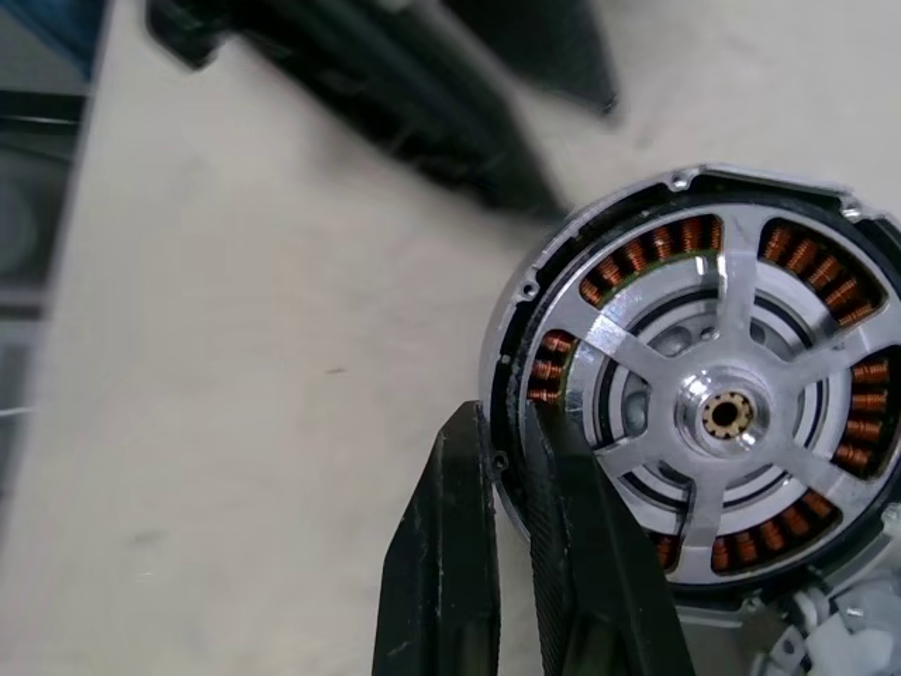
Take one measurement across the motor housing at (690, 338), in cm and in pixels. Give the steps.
Physical size ≈ 7.6 cm
Edge pixels: (690, 168), (690, 614)
Size in the image = 614 - 168 = 446 px
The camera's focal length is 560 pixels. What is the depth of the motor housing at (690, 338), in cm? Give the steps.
Distance from the camera = focal length · physical size / size in the image = 560 · 7.6 / 446 = 9.5 cm
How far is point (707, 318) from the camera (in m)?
0.094
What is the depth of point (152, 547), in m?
0.143
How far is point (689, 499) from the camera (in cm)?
9.7
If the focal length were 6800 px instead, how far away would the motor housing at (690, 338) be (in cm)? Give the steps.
Distance from the camera = focal length · physical size / size in the image = 6800 · 7.6 / 446 = 115.9 cm
